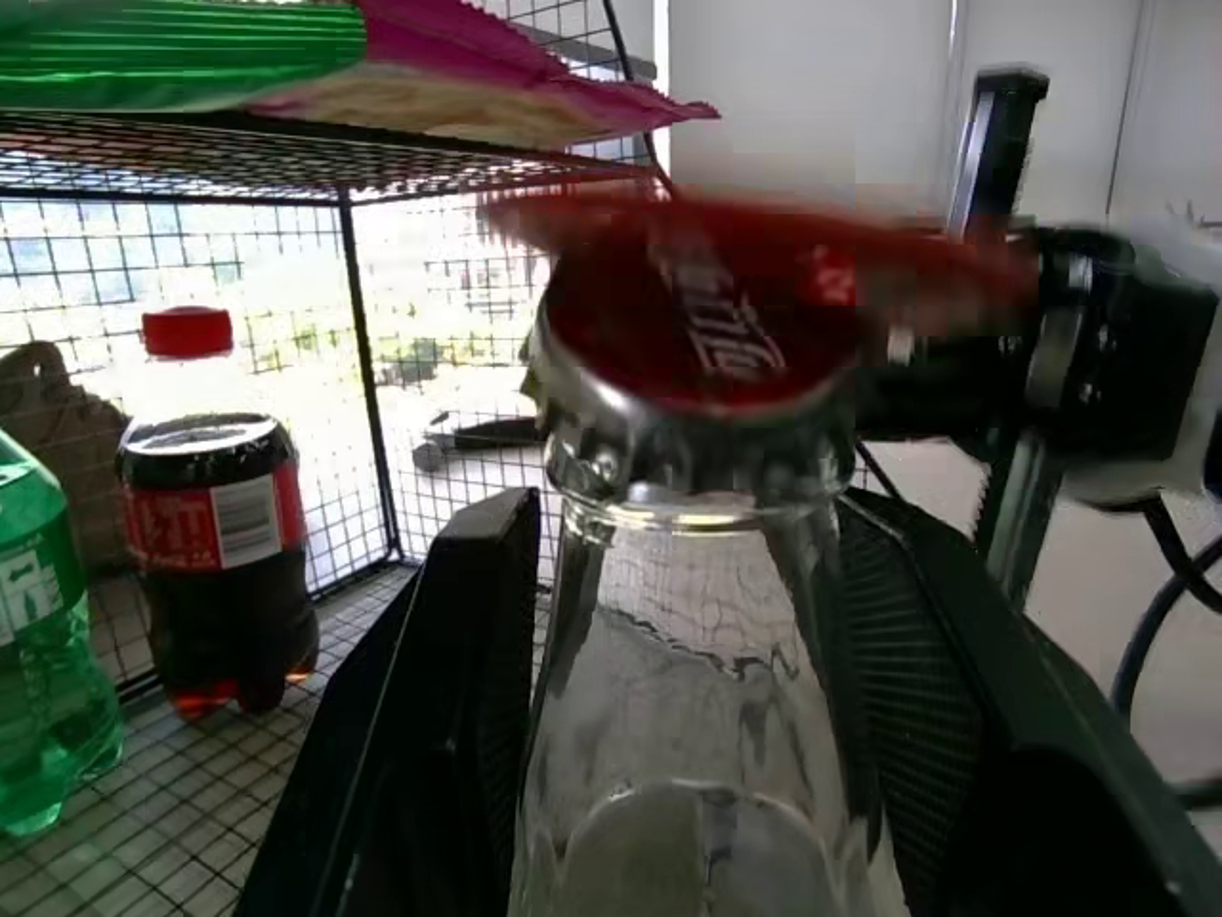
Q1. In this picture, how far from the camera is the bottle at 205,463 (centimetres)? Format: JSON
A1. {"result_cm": 27.5}

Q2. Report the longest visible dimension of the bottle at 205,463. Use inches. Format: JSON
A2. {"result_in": 6.0}

